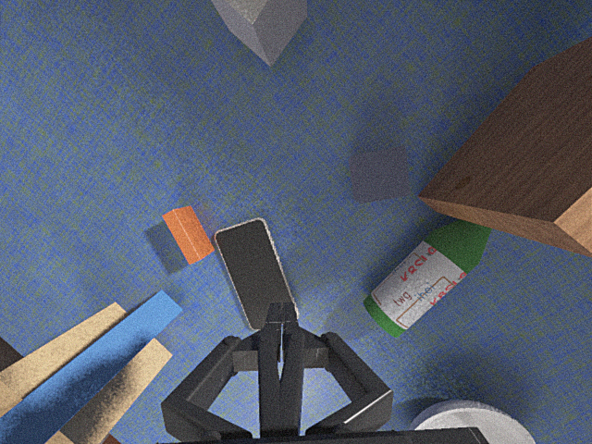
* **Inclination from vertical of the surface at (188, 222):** 0°
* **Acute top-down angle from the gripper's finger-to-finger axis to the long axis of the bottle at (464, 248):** 51°
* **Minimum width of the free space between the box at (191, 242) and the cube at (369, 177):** 20.0 cm
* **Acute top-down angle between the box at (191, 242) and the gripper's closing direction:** 65°
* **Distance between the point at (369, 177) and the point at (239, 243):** 18.3 cm
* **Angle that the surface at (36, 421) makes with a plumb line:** 22°
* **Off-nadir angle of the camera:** 12°
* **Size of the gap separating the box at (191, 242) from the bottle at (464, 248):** 20.7 cm
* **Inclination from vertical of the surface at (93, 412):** 0°
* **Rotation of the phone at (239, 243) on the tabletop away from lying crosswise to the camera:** 71°
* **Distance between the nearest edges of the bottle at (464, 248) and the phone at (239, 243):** 9.0 cm
